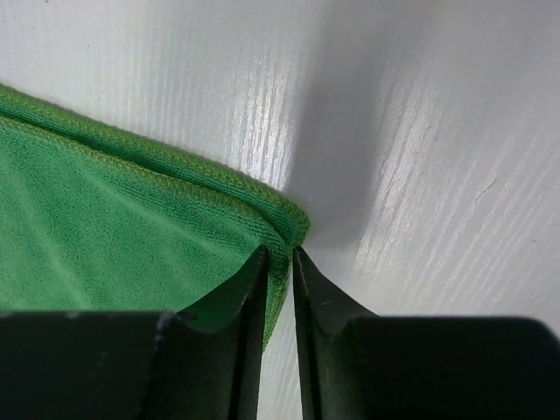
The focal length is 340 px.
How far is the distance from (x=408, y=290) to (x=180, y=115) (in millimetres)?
126

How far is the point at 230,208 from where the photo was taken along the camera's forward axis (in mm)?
146

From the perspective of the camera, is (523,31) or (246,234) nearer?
(523,31)

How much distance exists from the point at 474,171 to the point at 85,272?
18.8cm

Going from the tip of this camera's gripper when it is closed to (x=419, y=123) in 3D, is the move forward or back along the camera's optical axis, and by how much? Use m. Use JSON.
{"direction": "back", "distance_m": 0.022}

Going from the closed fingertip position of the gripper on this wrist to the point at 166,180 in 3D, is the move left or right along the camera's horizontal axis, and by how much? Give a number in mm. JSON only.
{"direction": "left", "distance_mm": 49}

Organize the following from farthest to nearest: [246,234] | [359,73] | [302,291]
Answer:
[246,234] > [359,73] > [302,291]

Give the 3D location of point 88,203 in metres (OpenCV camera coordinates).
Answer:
(-0.092, -0.003, 0.161)

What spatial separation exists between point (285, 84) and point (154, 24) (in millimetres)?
53

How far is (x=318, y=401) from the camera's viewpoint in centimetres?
7.1

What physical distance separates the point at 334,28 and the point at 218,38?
0.137ft

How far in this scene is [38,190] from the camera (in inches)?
6.37

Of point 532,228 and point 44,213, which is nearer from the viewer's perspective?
point 532,228

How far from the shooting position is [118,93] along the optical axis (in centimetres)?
14.1

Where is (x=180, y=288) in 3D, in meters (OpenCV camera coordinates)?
(-0.052, 0.039, 0.172)

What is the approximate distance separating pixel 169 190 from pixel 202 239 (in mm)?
26

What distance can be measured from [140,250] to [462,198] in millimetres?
146

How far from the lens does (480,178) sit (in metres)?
0.133

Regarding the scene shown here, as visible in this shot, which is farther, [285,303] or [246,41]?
[285,303]

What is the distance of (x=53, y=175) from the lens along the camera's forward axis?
158 mm

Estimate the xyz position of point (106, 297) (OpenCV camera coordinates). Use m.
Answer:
(-0.096, 0.047, 0.184)

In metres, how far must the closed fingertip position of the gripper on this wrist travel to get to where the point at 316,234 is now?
0.016

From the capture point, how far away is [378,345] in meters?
0.035

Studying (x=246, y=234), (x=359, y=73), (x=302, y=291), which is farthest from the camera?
(x=246, y=234)

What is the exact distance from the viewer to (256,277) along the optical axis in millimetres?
108

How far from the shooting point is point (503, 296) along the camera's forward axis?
15.3cm

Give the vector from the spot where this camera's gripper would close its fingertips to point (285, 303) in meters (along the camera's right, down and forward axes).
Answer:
(0.001, 0.030, 0.025)
